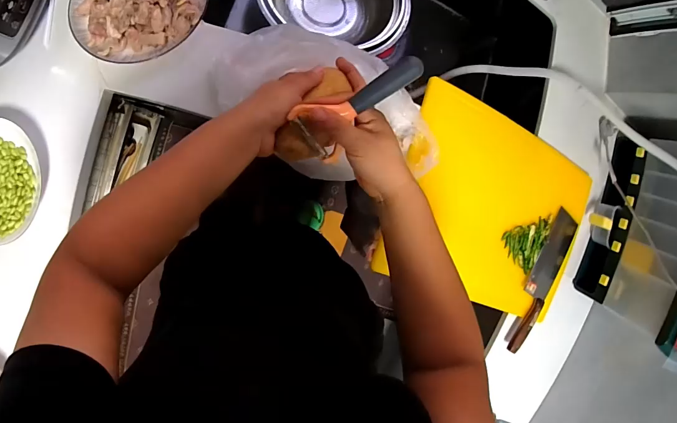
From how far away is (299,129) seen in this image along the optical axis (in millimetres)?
370

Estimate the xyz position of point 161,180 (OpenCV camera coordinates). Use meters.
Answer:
(-0.150, -0.030, 0.305)

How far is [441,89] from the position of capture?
1.866 ft

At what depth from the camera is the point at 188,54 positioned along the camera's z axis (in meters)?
0.487

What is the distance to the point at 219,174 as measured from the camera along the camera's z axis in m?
0.340

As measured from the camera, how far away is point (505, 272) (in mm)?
671

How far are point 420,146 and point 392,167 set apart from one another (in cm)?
22.5

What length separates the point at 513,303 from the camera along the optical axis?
70.4cm

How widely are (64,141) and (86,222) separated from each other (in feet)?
0.923

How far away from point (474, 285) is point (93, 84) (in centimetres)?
71.1

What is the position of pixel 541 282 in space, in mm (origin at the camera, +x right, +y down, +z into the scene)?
(433, 129, 718)

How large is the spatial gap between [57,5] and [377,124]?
51.4cm

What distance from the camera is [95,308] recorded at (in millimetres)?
249

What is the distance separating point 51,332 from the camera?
21.2cm

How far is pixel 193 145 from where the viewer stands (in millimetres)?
322

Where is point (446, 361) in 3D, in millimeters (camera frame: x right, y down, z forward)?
(105, 132, 327)
